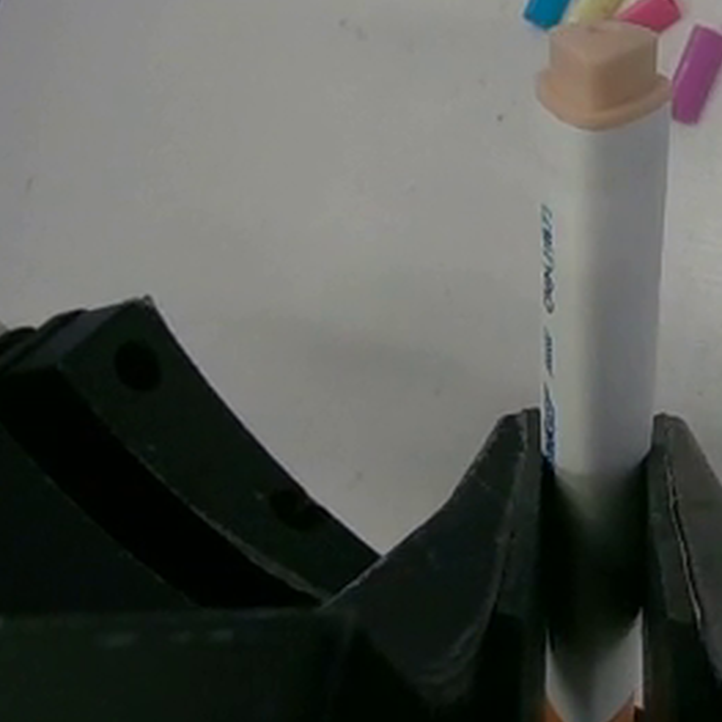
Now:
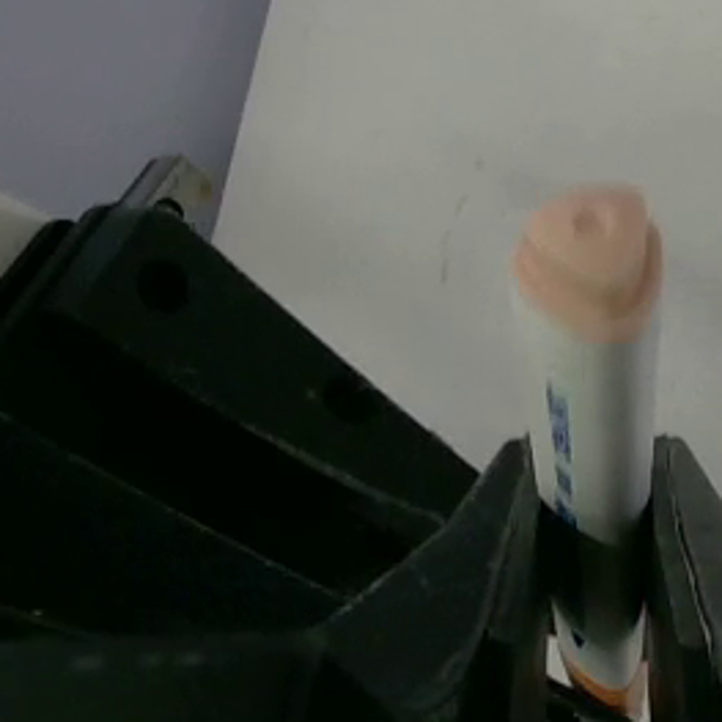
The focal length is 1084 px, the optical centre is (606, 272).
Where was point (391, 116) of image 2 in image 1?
hidden
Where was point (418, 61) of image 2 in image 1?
[138, 269]
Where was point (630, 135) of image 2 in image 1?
[403, 308]
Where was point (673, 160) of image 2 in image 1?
[456, 325]
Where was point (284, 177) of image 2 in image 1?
out of view
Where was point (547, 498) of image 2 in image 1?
on the gripper
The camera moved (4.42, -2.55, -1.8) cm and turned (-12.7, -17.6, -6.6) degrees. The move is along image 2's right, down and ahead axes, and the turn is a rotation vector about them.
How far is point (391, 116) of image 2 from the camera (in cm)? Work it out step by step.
Match in image 1: hidden, so can't triangulate
Depth by eye ≈ 55.8 cm
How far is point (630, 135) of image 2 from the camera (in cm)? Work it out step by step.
Match in image 1: (403, 308)
Lens distortion: small
Without the rotation = (403, 308) rotated by (12.7, 17.6, 6.6) degrees = (750, 60)
Disparity in x = 750 - 630 = 120 px
Pixels from centre = 750 - 606 = 144 px
Depth = (focal length · move right - pixels from centre · move ahead) / disparity = (1084 · 4.42 - 144 · (-1.8)) / 120 = (4791.28 - (-259.2)) / 120 = 5050.48 / 120 = 42.1 cm
